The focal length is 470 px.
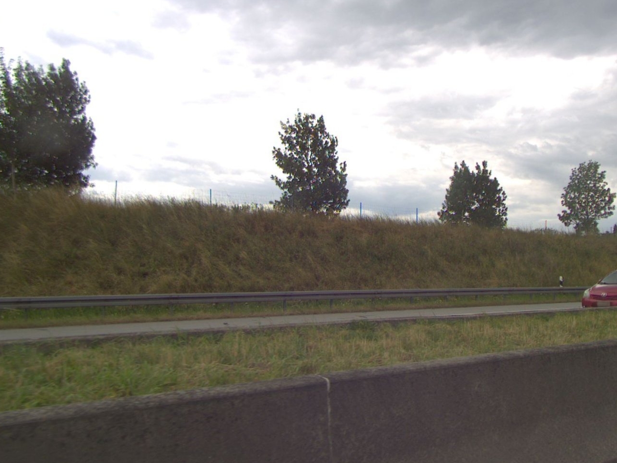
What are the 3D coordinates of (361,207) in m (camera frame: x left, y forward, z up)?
(-3.50, 31.13, 1.53)

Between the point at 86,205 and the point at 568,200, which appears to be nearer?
the point at 86,205

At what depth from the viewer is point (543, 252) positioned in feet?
109

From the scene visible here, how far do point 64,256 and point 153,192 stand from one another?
677 centimetres

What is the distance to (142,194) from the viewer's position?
24.0m

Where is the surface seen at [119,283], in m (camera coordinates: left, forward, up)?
(7.18, 18.15, -1.90)

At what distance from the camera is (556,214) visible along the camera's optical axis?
50.0 metres

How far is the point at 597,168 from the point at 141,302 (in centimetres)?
4746

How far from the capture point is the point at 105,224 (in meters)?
21.5

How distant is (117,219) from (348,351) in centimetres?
2064

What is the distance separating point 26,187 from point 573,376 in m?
24.2

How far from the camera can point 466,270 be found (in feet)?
92.5

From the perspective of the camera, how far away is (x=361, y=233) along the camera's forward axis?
29.0 m

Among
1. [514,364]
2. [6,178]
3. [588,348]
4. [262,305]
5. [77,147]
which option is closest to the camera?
[514,364]

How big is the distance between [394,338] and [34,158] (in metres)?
24.9

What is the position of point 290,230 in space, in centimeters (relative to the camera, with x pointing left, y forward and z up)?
(97, 2557, 4)

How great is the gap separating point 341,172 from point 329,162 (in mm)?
1777

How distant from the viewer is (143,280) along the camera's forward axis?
63.0 feet

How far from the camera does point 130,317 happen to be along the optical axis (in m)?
13.9

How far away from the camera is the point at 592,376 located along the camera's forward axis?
11.4 ft

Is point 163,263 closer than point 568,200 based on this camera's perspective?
Yes

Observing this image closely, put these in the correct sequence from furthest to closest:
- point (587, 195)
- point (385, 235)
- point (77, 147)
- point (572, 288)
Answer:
point (587, 195) > point (572, 288) > point (385, 235) > point (77, 147)

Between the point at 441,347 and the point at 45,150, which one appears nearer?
the point at 441,347
